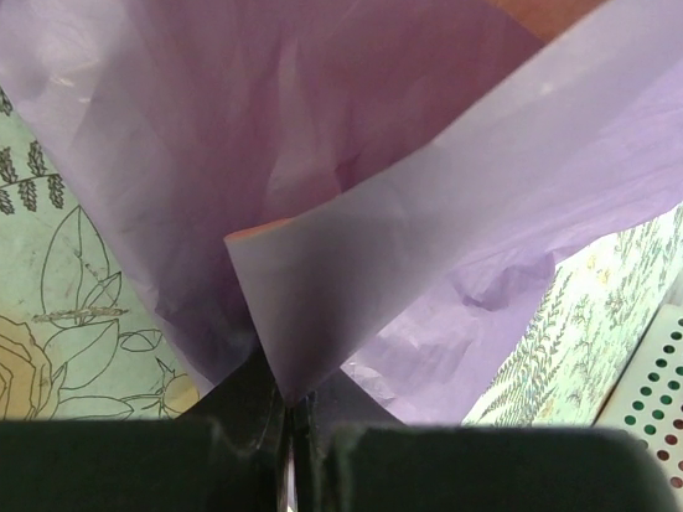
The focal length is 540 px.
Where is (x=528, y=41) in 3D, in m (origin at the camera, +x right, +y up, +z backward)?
(0.050, 0.057, -0.149)

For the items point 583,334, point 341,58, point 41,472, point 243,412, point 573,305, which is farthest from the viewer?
point 583,334

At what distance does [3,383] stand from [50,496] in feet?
0.283

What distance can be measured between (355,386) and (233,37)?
7.4cm

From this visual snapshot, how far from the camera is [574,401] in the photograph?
0.423m

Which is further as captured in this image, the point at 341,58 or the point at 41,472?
the point at 341,58

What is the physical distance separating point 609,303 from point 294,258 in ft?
1.151

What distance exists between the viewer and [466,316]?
187 mm

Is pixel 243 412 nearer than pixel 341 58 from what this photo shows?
Yes

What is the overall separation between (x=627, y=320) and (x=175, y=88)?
0.449 meters

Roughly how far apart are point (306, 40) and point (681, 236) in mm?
481

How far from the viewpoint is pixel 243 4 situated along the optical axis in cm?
10.8

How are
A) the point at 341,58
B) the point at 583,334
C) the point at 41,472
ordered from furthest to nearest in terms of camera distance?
the point at 583,334 → the point at 341,58 → the point at 41,472

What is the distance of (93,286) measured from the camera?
0.349ft

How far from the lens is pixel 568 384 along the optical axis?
1.300ft

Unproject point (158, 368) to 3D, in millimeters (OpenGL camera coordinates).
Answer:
(-44, -27, -125)

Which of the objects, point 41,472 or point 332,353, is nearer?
point 41,472

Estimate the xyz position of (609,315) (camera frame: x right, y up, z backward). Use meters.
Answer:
(0.196, -0.044, -0.412)

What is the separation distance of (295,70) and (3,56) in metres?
0.061

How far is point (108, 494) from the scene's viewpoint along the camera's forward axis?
30 mm

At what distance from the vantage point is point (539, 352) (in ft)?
1.073

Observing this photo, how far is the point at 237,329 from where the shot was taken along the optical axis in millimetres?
131

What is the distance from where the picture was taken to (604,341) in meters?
0.427
